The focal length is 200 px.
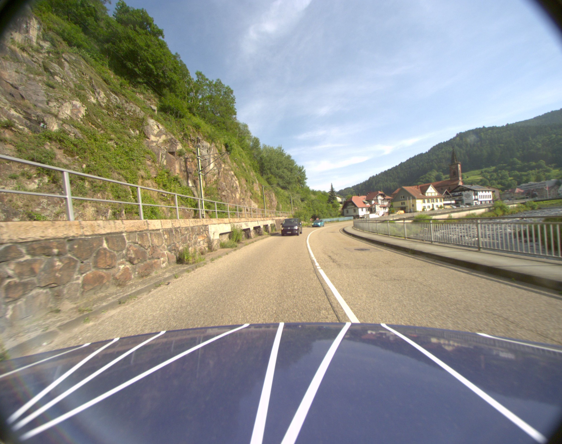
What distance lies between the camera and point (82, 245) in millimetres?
4005

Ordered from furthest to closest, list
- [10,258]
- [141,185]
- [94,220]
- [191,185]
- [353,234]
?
[191,185], [353,234], [141,185], [94,220], [10,258]

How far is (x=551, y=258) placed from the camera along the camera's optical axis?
5090 millimetres

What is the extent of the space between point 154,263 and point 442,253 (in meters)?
10.6

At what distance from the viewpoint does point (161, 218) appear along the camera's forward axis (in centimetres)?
1687

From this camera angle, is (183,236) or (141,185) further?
(141,185)

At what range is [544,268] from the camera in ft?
17.1

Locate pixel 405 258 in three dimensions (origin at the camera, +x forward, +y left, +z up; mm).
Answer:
(8635, -5414, -1484)

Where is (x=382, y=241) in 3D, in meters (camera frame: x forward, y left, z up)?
(13.49, -6.87, -1.16)

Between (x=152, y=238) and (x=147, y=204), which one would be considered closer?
(x=152, y=238)

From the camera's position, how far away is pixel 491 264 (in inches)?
237

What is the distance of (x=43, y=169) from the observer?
9881 mm

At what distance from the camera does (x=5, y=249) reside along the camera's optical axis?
2.89 m

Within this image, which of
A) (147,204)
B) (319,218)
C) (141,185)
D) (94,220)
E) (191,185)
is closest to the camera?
(94,220)

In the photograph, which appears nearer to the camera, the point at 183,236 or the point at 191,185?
the point at 183,236

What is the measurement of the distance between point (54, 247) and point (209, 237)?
650 cm

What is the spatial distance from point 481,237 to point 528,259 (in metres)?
1.59

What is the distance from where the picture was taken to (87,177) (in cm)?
1169

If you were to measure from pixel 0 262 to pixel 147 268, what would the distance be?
9.66 feet

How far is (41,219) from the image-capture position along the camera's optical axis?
28.8 ft

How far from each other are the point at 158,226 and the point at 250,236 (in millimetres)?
11667

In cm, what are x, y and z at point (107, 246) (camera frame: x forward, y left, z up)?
(460, 407, -51)

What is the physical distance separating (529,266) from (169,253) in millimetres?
10867
